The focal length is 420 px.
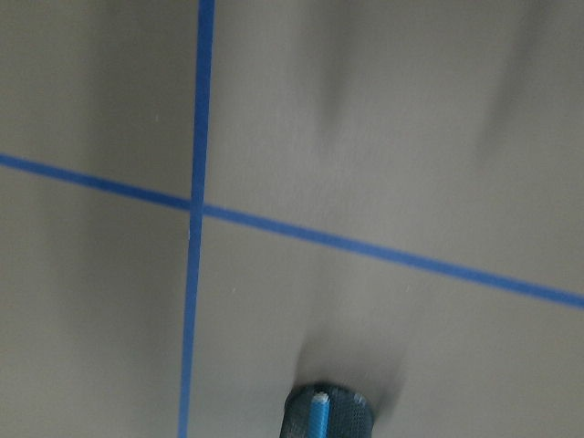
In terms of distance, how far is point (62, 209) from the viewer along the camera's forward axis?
33.4cm

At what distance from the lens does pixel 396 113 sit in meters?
0.262

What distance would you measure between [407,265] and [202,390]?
22.8cm

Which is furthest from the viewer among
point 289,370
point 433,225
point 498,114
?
point 289,370

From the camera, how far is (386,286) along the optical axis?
31.5 centimetres

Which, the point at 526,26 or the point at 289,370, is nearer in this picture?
the point at 526,26

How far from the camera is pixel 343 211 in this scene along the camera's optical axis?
0.295 metres

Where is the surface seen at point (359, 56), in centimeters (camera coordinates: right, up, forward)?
(4.0, 9.6, 25.1)

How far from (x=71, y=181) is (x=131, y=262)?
78mm

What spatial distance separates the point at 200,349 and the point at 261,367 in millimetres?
56

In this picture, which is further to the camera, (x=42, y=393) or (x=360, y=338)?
(x=42, y=393)

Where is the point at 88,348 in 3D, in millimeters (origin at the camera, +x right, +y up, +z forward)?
(-192, -123, 395)

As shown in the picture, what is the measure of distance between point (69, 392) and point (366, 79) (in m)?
0.413

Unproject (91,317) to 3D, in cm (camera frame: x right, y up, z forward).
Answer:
(-18.0, -8.9, 37.7)

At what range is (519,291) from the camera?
0.981 feet

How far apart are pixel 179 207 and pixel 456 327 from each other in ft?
0.750

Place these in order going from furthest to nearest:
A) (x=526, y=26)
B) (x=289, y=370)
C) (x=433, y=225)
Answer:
(x=289, y=370) → (x=433, y=225) → (x=526, y=26)

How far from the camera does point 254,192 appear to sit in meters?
0.301

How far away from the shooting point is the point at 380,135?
26.9 centimetres

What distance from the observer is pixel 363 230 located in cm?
29.9

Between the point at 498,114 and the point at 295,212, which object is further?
the point at 295,212

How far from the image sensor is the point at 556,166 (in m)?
0.259

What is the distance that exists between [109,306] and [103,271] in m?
0.036
